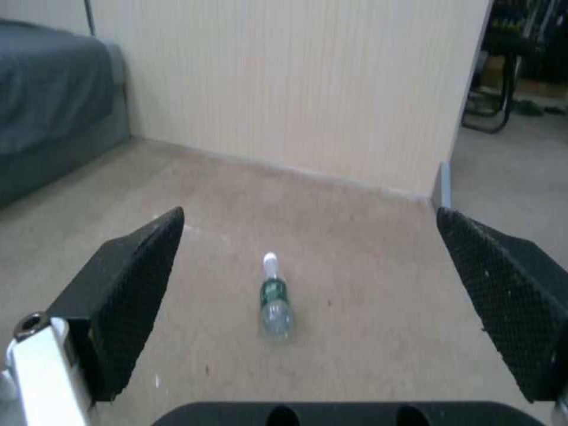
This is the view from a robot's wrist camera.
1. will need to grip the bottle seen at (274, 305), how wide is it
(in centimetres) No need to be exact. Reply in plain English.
The bottle seen at (274, 305) has a width of 5 cm.
